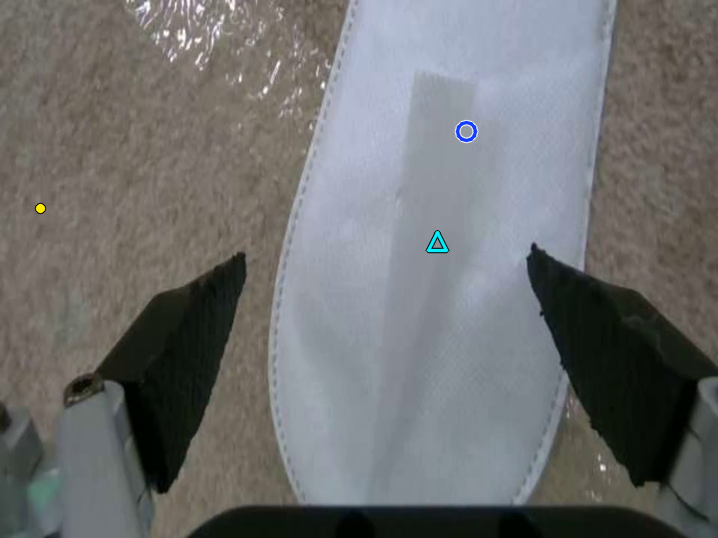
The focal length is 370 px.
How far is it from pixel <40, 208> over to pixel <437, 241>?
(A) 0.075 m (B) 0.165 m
B
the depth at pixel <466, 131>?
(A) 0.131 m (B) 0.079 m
A
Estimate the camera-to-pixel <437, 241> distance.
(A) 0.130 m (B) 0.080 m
A
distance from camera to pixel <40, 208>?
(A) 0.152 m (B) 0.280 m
A
